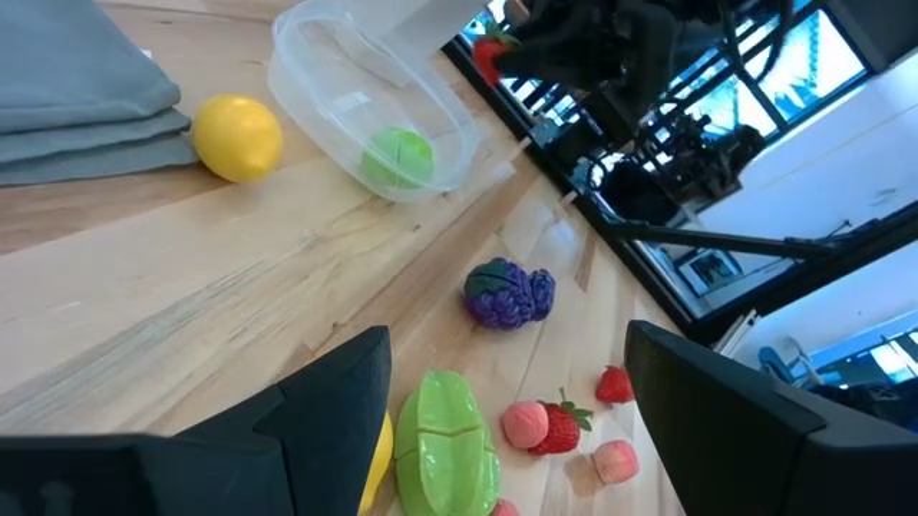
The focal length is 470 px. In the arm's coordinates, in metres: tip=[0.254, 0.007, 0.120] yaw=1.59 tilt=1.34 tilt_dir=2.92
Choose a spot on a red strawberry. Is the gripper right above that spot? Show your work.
Red strawberry: pixel (568, 420)
Where the gripper would land: (234, 514)
Error right in the image ~ 0.180 m
Error up in the image ~ 0.102 m
Image right, in the arm's axes = (cos(yaw), sin(yaw)) = (cos(1.59), sin(1.59)) = (-0.019, 1.000)
Image up, in the arm's axes = (-sin(yaw), cos(yaw)) = (-1.000, -0.019)
Move = error right * image right + error up * image up = 0.180 * (-0.019, 1.000) + 0.102 * (-1.000, -0.019) = (-0.105, 0.178) m
Target = tip + move = (0.254, 0.007) + (-0.105, 0.178) = (0.149, 0.185) m
Length of the move = sqrt((-0.105)**2 + 0.178**2) = 0.207 m
Lined up (within 0.02 m)? 0.207 >= 0.02, so no
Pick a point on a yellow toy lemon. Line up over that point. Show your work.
Yellow toy lemon: pixel (237, 138)
Where the gripper would land: (234, 514)
Error right in the image ~ -0.078 m
Error up in the image ~ 0.146 m
Image right, in the arm's axes = (cos(yaw), sin(yaw)) = (cos(1.59), sin(1.59)) = (-0.019, 1.000)
Image up, in the arm's axes = (-sin(yaw), cos(yaw)) = (-1.000, -0.019)
Move = error right * image right + error up * image up = -0.078 * (-0.019, 1.000) + 0.146 * (-1.000, -0.019) = (-0.145, -0.081) m
Target = tip + move = (0.254, 0.007) + (-0.145, -0.081) = (0.109, -0.074) m
Length of the move = sqrt((-0.145)**2 + (-0.081)**2) = 0.166 m
Lined up already (within 0.02 m)? 0.166 >= 0.02, so no
